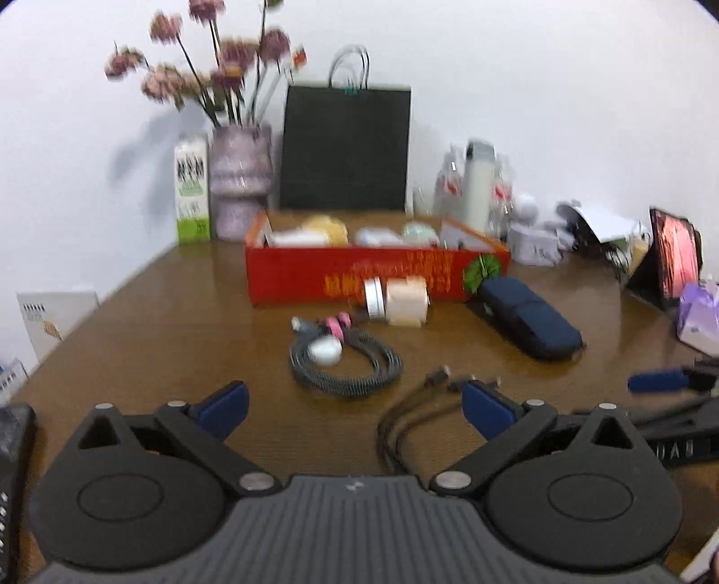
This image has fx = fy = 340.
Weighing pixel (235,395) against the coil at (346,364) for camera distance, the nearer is pixel (235,395).
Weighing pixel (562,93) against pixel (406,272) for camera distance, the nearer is pixel (406,272).
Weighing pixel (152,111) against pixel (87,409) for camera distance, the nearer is pixel (87,409).
